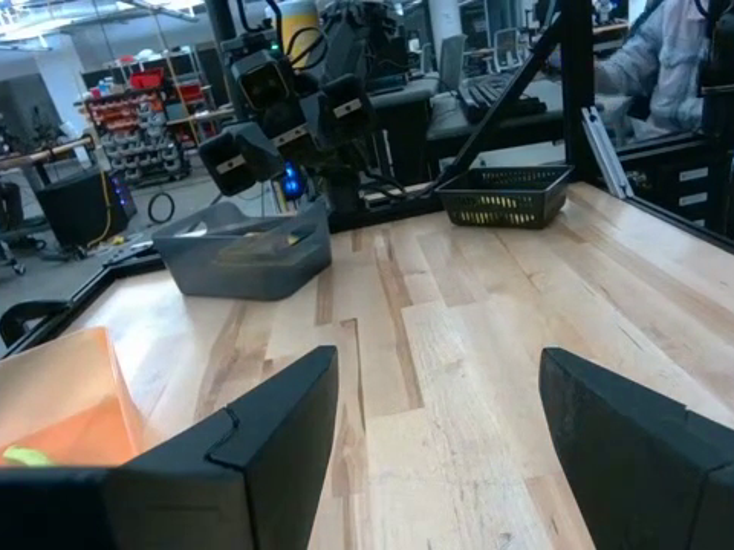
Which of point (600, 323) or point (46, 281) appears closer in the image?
point (600, 323)

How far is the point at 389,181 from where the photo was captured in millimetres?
858

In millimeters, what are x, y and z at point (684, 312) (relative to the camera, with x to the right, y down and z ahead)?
(270, 32, 403)

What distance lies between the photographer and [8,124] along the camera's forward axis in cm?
380.4

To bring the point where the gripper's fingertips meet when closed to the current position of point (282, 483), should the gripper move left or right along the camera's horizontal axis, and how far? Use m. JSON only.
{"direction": "left", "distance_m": 0.028}

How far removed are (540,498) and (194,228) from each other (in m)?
0.55

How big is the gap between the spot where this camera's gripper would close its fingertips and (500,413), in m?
0.27

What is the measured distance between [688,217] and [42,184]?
4.25 m

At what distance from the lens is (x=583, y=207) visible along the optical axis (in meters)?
0.65

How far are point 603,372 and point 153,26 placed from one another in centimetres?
475.7

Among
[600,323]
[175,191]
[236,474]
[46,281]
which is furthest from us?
[175,191]

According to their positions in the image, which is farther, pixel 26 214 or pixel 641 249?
pixel 26 214

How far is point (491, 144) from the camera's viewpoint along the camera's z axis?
89.1cm

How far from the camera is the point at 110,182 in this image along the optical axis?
363.7cm

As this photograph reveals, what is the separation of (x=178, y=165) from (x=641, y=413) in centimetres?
456.1

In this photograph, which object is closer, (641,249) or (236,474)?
(236,474)

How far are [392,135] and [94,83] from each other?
12.545 feet

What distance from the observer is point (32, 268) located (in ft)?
10.45

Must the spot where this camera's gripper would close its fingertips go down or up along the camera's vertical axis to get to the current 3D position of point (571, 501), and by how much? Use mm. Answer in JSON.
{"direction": "down", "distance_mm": 109}

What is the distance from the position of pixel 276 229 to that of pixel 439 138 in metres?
0.63

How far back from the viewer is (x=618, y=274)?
48.1 centimetres

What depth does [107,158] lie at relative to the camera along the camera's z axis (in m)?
4.12

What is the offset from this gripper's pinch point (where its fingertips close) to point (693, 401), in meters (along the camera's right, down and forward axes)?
(0.203, 0.065, 0.208)

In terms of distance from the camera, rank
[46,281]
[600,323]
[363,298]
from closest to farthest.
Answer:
[600,323], [363,298], [46,281]

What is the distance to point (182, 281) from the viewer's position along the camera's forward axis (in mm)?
656

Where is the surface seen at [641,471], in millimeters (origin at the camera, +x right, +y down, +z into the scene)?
(39, 28, 68)

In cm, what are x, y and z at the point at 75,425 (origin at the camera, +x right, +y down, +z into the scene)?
(-24.3, 12.6, 42.4)
